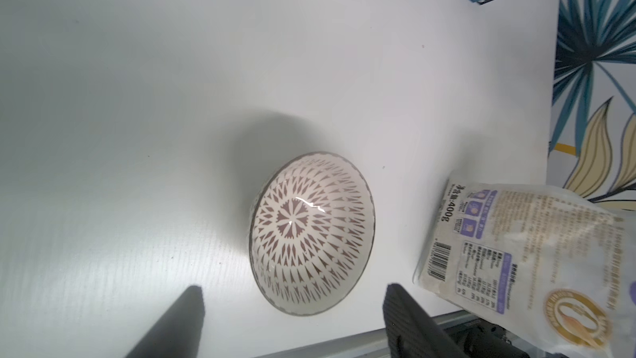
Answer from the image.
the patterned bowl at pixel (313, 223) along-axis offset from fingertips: 129 mm
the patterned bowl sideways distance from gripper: Right: 19 mm
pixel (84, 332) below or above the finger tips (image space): Below
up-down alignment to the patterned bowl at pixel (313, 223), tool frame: Down: 86 mm
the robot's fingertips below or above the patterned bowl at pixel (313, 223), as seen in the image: Below
